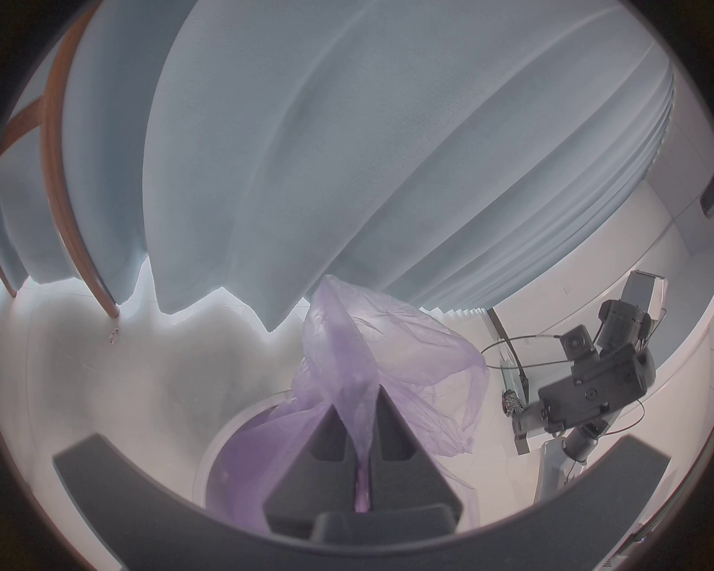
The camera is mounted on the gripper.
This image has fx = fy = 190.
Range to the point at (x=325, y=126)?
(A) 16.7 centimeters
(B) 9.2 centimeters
A
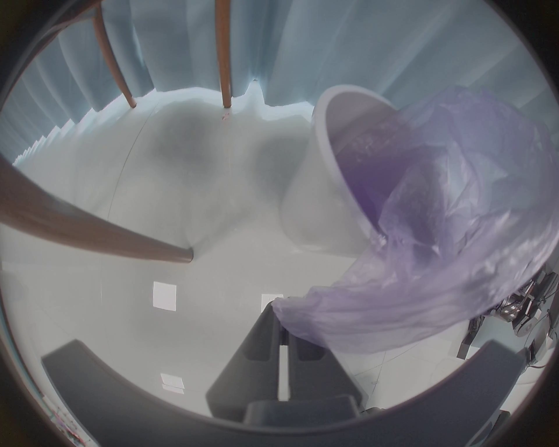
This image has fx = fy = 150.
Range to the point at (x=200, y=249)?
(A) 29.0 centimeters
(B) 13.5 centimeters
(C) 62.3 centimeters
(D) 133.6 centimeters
A
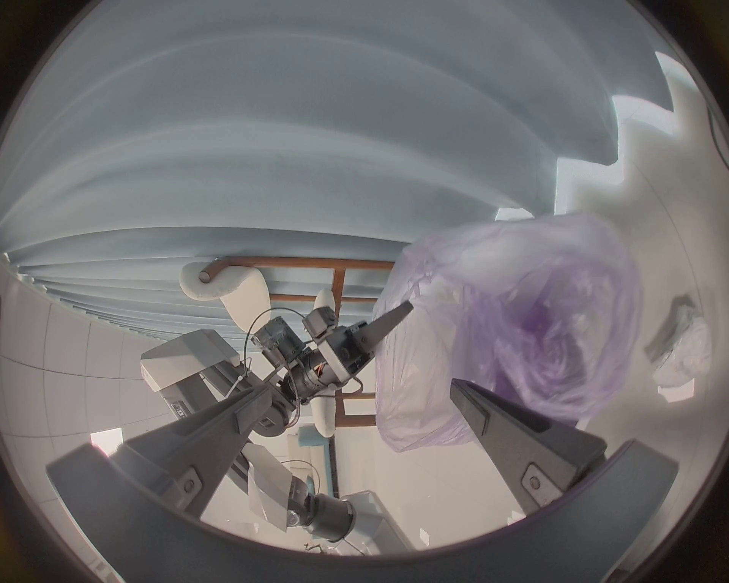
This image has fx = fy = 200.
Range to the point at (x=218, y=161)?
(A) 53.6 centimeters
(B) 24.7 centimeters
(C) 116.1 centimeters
B
